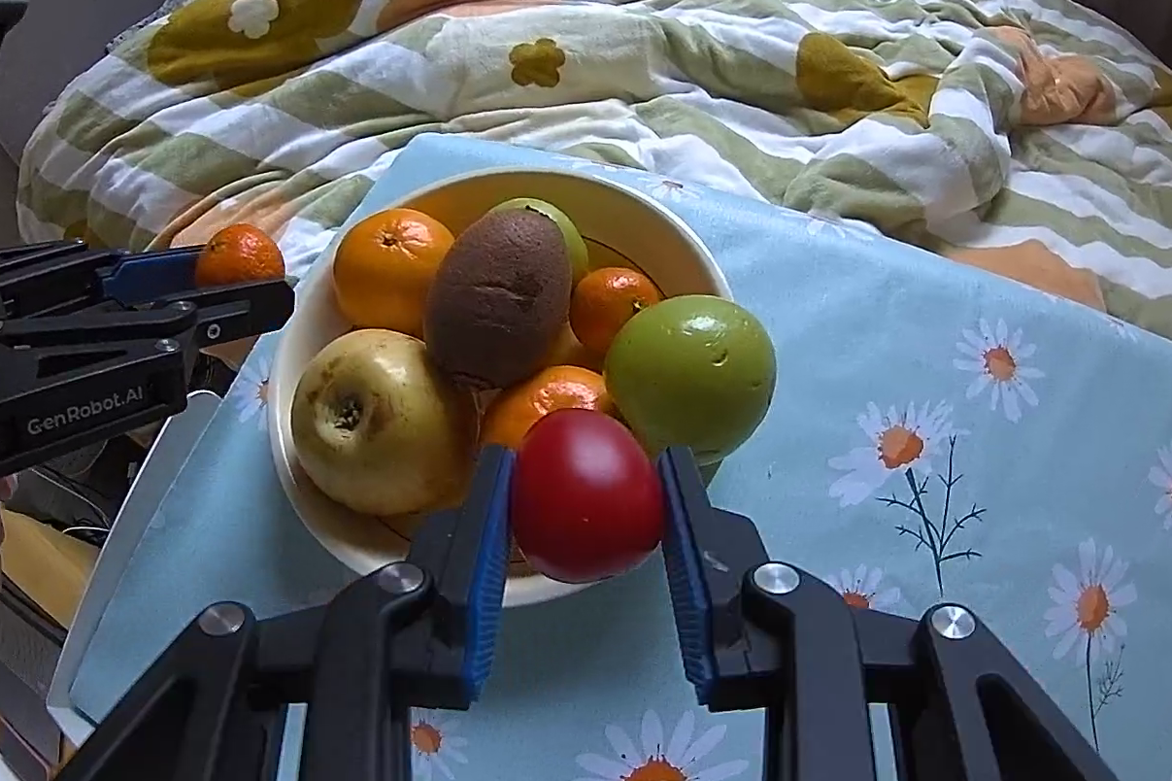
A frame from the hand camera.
Operator: With y measured upward from the image's bottom edge, is the y of the kiwi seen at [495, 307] greater than the y of the red tomato-like fruit seen at [587, 509]?
Robot: yes
Operator: If the camera's far clipping plane were pulled steadily inward, which of the red tomato-like fruit seen at [587, 509] or the kiwi would get clipped first?
Robot: the kiwi
Operator: If the picture were flipped upside down, would the red tomato-like fruit seen at [587, 509] be above the kiwi?
Robot: yes
